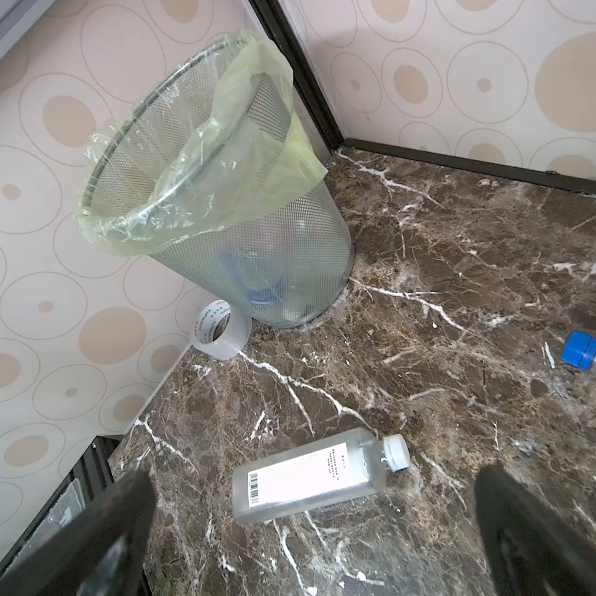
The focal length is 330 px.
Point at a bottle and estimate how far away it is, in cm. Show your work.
Pixel: (332, 470)
Endpoints: (232, 494), (408, 450)
Span in the image = √((408 − 232)² + (494 − 450)²) = 181 px
Real span ≈ 20.4 cm
Depth = focal length × real span / span in the image = 330 × 20.4 / 181 = 37.2 cm
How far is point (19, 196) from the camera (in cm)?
43.7
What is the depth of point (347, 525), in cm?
36.5
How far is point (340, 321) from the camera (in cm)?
48.5
